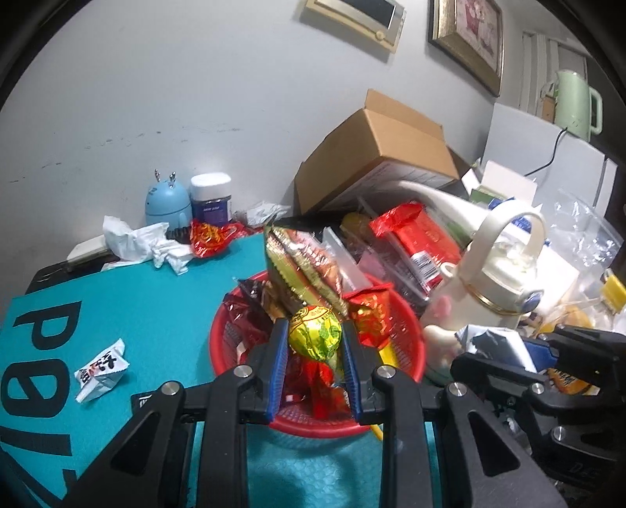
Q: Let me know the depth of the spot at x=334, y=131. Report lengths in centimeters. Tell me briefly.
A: Its depth is about 33.3 cm.
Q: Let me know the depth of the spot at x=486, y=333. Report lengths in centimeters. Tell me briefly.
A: Its depth is about 8.4 cm.
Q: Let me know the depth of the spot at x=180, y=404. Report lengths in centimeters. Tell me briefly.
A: Its depth is about 6.0 cm.
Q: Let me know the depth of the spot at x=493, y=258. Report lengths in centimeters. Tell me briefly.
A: Its depth is about 15.4 cm.
